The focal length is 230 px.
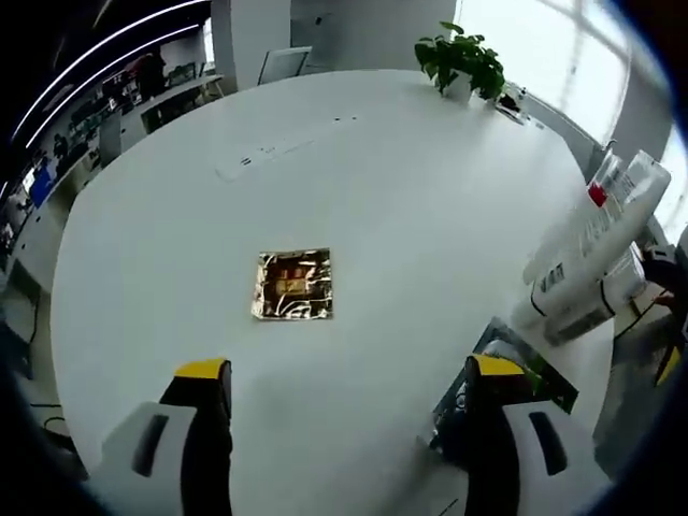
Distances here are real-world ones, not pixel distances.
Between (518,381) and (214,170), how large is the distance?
0.386 meters

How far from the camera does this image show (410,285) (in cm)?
18.3

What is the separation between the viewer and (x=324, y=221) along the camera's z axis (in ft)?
0.719

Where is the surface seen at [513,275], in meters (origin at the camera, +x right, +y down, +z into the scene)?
(0.172, 0.020, 0.193)

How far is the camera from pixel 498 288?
0.183 m

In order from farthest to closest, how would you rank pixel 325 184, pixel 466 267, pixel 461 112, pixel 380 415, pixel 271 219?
pixel 461 112 → pixel 325 184 → pixel 271 219 → pixel 466 267 → pixel 380 415

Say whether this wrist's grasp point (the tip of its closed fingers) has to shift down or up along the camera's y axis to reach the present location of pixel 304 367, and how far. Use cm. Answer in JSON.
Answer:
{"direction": "down", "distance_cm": 2.6}

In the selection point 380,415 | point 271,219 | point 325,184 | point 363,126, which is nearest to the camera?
point 380,415

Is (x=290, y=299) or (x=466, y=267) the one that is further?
(x=466, y=267)

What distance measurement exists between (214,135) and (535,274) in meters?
0.561

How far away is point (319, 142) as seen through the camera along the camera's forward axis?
12.51 inches

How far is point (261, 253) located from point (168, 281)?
10.6 cm

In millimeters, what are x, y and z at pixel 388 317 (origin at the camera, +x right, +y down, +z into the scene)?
(30, 46, 166)

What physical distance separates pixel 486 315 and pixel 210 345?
23.0cm

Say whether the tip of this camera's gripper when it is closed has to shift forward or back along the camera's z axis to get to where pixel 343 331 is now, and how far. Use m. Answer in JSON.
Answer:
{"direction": "forward", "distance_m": 0.035}

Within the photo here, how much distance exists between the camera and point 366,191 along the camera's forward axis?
249 mm

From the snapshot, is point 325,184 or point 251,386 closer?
point 251,386

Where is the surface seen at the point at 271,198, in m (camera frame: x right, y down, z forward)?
(-0.087, -0.066, 0.237)

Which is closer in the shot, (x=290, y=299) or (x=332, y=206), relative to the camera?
(x=290, y=299)

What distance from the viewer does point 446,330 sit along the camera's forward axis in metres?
0.161

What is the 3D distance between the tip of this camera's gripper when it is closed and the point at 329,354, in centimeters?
3.2

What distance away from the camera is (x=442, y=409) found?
4.89 inches

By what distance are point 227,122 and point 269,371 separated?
1.697 ft

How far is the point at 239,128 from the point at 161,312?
37.7 cm

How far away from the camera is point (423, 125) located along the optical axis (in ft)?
1.299

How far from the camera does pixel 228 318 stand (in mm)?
158

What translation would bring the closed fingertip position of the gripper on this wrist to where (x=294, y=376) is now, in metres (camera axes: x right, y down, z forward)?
(-0.035, 0.032, 0.013)
